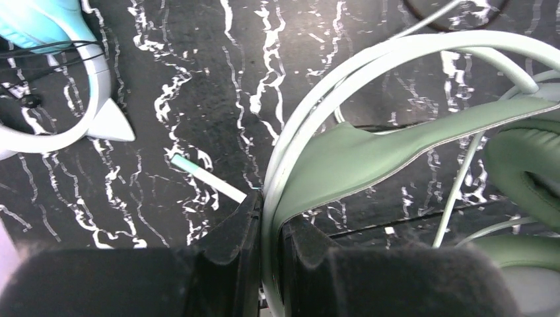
How much distance lies between the point at (344, 26) and the point at (349, 30), point to point in centimetres?
0.7

I want to know how far the point at (344, 26) is from the camera. I need it in centimetres.
30.3

I'd like to know the distance between the point at (198, 181) and the point at (239, 179). I need it in centimetres.
5.0

How far is the point at (133, 18) from where the picture was taken in centimetres?
29.9

Estimate the distance from the camera to the point at (349, 30). I need it in centimetres.
30.4

How far away does the point at (275, 90) sit from the point where this was shot in centimetres?
32.1

what is distance of the point at (136, 246) to the camera
I need it in centimetres.
37.4

